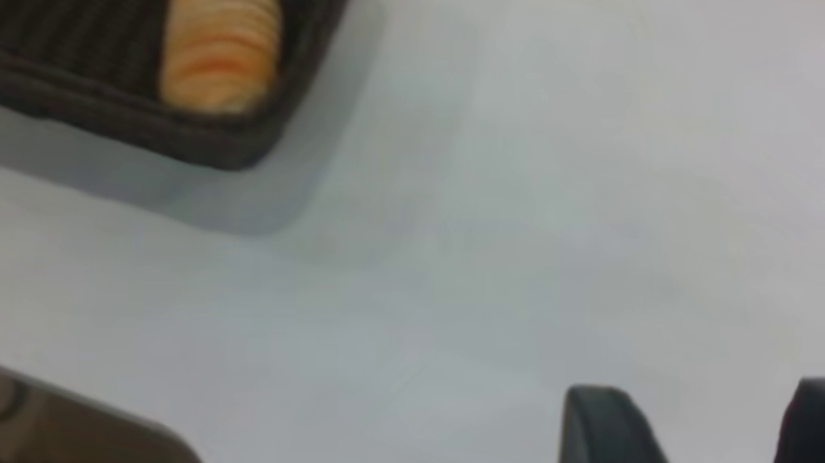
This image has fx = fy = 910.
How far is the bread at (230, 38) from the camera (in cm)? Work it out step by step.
Real span ≈ 6.5 cm
Endpoints: (163, 32), (279, 44)
Apparent span = √((279 - 163)² + (44 - 32)²) = 117 px
Depth = focal length · real span / apparent span = 910 · 6.5 / 117 = 50.6 cm
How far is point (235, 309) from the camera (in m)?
0.484
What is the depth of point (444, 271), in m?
0.494
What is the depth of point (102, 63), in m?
0.553
